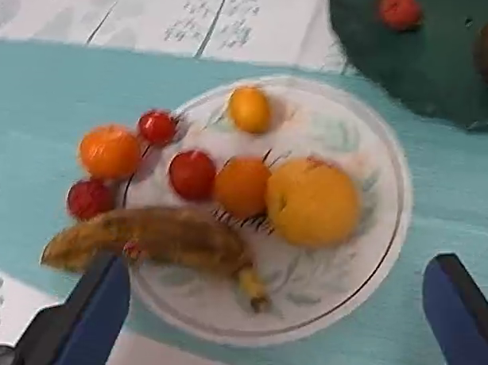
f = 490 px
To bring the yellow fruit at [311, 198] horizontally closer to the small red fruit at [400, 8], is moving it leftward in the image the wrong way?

Yes.

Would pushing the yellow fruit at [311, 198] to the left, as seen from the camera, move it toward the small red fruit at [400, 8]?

No.

